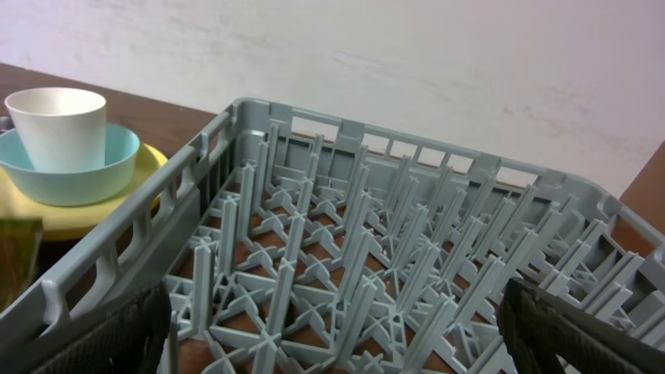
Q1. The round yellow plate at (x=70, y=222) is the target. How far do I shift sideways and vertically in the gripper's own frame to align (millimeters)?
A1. Move the gripper 240 millimeters to the left and 87 millimeters down.

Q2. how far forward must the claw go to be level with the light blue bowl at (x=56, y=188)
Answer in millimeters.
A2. 199 millimeters or so.

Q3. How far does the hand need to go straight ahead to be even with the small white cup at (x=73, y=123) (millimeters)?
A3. About 226 millimeters along the axis.

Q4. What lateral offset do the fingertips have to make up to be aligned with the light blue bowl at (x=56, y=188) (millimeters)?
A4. 248 millimeters to the left.

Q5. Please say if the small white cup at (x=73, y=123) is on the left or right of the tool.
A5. Left, judging by the image.

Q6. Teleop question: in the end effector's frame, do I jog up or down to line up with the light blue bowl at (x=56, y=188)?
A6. To aim directly at the light blue bowl at (x=56, y=188), the end effector must shift, in its own frame, down.

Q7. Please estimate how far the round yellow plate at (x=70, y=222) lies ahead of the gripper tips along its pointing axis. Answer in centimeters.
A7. 19 centimeters forward.

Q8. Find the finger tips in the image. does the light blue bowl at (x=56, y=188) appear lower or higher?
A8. The light blue bowl at (x=56, y=188) is higher in the image.

